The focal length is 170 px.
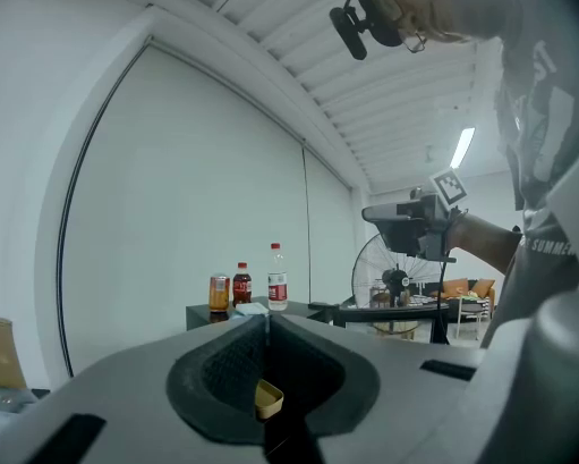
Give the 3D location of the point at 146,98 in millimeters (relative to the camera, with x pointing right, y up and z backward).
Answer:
(-796, 779, -620)

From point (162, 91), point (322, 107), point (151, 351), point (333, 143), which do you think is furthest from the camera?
point (333, 143)

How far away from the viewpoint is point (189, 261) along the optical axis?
78.5cm

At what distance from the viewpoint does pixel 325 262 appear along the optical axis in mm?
2011

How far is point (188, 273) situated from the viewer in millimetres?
770

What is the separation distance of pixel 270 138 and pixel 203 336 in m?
1.757

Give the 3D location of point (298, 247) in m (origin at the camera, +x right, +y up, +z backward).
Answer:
(0.086, -0.149, -1.596)

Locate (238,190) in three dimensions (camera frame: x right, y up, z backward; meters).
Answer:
(-0.349, 0.292, -1.122)

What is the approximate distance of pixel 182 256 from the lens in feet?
2.493

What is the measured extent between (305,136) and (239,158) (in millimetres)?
1263

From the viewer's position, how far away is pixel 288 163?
5.621ft

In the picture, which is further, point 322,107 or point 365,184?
point 365,184

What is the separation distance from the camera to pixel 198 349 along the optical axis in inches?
2.31

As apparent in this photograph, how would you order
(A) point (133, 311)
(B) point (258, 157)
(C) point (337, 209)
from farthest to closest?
1. (C) point (337, 209)
2. (B) point (258, 157)
3. (A) point (133, 311)

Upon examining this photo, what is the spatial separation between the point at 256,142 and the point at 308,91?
3.468 feet

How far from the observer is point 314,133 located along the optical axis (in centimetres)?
199.7

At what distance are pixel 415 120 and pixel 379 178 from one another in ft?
6.088

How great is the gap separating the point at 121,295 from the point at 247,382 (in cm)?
82.2

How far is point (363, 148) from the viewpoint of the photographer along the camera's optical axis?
2.710 metres

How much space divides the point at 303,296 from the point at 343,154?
229.5cm

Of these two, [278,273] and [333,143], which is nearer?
[278,273]

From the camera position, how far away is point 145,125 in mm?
631

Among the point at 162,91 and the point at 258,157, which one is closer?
the point at 162,91
